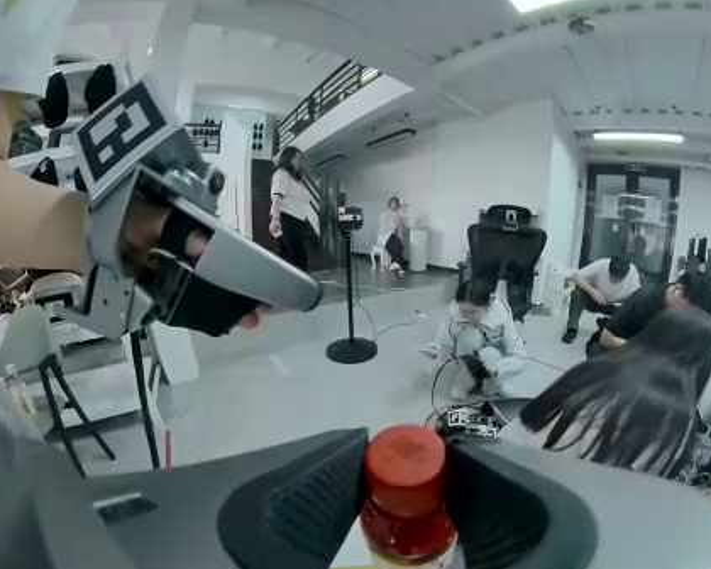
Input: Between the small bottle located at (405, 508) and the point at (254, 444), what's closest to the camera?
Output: The small bottle located at (405, 508)
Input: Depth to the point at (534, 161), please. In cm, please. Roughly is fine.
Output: About 255 cm
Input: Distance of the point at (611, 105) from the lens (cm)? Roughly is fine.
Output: About 188 cm
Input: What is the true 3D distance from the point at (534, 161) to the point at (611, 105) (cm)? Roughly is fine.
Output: About 141 cm
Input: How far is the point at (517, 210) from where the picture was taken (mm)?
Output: About 1365 mm
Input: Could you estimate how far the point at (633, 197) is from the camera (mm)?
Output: About 2916 mm
